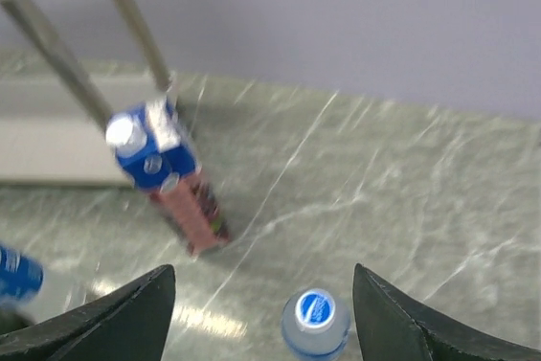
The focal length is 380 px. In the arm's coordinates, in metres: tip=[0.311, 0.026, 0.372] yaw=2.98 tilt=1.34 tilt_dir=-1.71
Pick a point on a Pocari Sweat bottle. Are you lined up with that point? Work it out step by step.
Pocari Sweat bottle: at (316, 321)
Going straight down, the gripper lands at: (293, 350)
Gap right in the picture ≈ 0.021 m
Gap up in the picture ≈ 0.015 m
Picture right, in the arm's axes = (cos(yaw), sin(yaw)) = (cos(2.98), sin(2.98)) = (-0.987, 0.161)
Picture up, in the arm's axes = (-sin(yaw), cos(yaw)) = (-0.161, -0.987)
Move = gap right × picture right + gap up × picture up = 0.021 × (-0.987, 0.161) + 0.015 × (-0.161, -0.987) = (-0.023, -0.011) m
New position = tip + move = (0.311, 0.026) + (-0.023, -0.011) = (0.288, 0.015) m
Distance to move = √((-0.023)² + (-0.011)²) = 0.025 m
Lined up (within 0.02 m)? 0.025 ≥ 0.02, so no
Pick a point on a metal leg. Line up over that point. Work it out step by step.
Metal leg: at (36, 24)
Going straight down, the gripper lands at: (293, 350)
Gap right in the picture ≈ -0.210 m
Gap up in the picture ≈ 0.255 m
Picture right, in the arm's axes = (cos(yaw), sin(yaw)) = (cos(2.98), sin(2.98)) = (-0.987, 0.161)
Picture up, in the arm's axes = (-sin(yaw), cos(yaw)) = (-0.161, -0.987)
Move = gap right × picture right + gap up × picture up = -0.210 × (-0.987, 0.161) + 0.255 × (-0.161, -0.987) = (0.166, -0.285) m
New position = tip + move = (0.311, 0.026) + (0.166, -0.285) = (0.477, -0.259) m
Distance to move = √(0.166² + (-0.285)²) = 0.330 m
Already lined up (within 0.02 m)? 0.330 ≥ 0.02, so no
